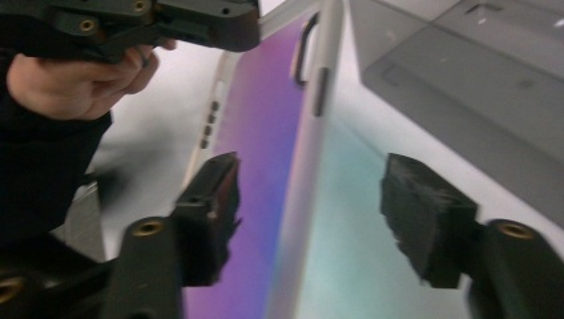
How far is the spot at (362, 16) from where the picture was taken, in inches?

8.9 inches

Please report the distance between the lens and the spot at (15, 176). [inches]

8.5 inches

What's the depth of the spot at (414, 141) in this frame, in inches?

9.2 inches

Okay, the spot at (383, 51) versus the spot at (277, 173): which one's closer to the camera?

The spot at (277, 173)

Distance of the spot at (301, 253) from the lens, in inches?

2.9 inches

